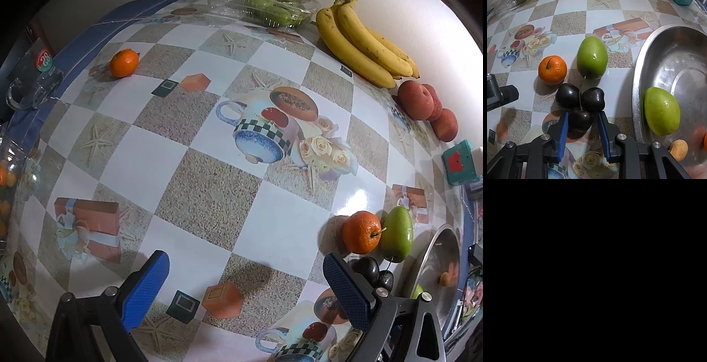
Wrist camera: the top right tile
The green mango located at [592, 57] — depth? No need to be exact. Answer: 12 cm or so.
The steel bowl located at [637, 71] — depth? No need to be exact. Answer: 11 cm or so.
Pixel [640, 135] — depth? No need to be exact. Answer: 9 cm or so.
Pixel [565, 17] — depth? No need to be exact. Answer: 19 cm or so.
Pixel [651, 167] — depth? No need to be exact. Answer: 6 cm or so.
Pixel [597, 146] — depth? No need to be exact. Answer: 12 cm or so.
